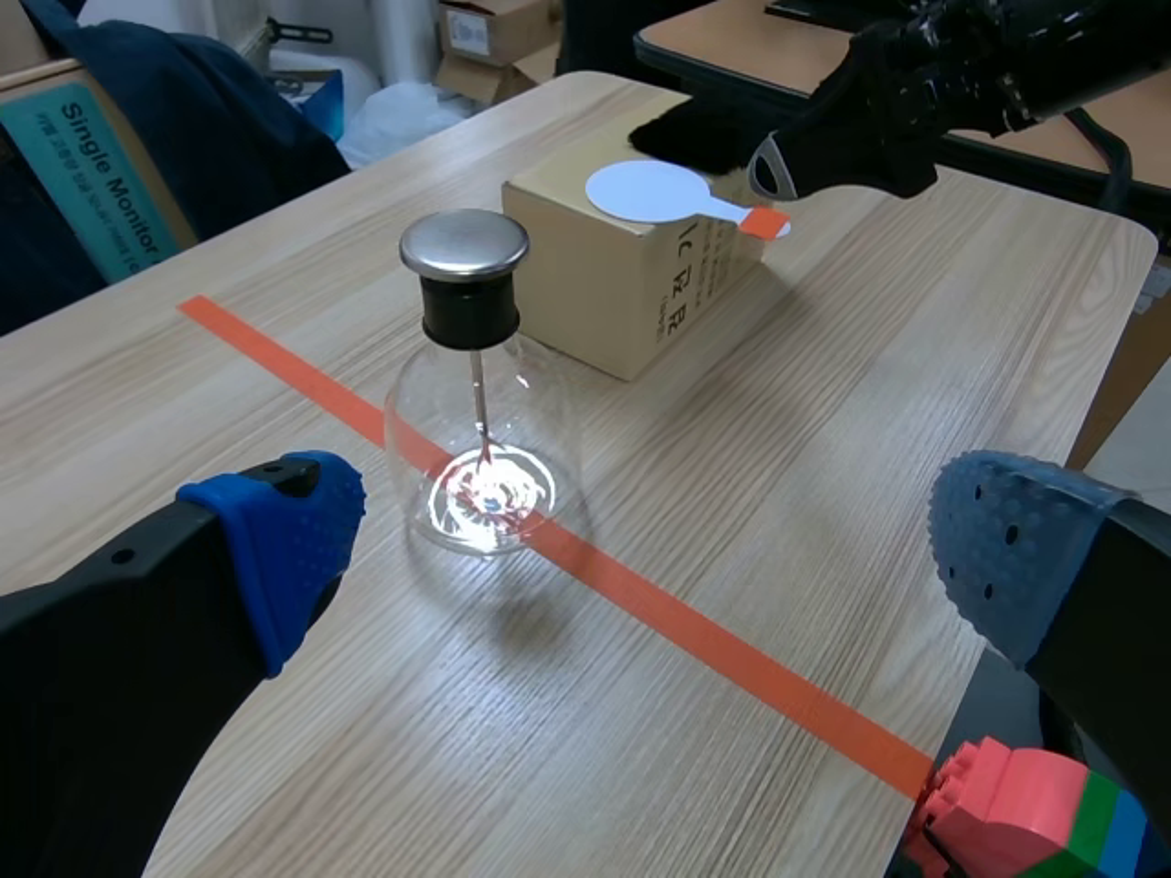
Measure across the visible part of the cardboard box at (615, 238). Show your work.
Actual size ~ 13.5 cm
Opposite edges: (565, 148), (673, 343)
Size in pixels = sqrt((673 - 565)**2 + (343 - 148)**2) = 223 px
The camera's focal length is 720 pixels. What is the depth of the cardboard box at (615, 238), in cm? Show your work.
Depth = focal length * actual size / size in pixels = 720 * 13.5 / 223 = 43.6 cm
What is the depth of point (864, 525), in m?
0.372
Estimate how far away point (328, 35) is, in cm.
238.4
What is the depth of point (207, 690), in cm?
8.3
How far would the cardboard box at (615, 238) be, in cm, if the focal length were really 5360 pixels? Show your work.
Depth = focal length * actual size / size in pixels = 5360 * 13.5 / 223 = 324.5 cm
